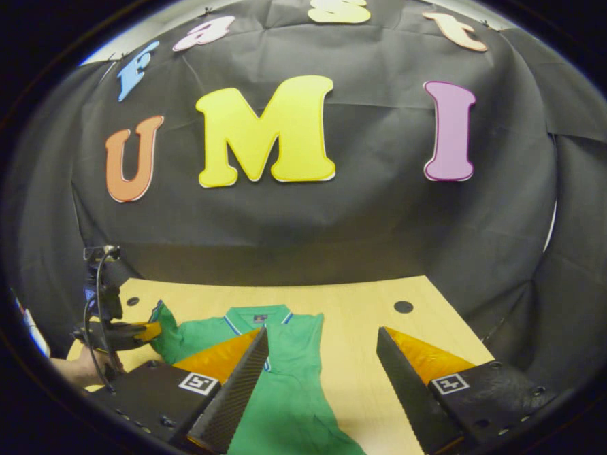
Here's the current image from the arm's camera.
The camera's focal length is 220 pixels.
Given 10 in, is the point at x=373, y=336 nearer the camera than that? no
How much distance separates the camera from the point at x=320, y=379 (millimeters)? 315 mm
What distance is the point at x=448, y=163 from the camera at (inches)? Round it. 17 in
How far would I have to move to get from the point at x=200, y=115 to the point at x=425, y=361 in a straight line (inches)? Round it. 26 in
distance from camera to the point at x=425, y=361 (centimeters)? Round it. 8 cm
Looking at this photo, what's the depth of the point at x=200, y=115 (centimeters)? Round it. 46 cm
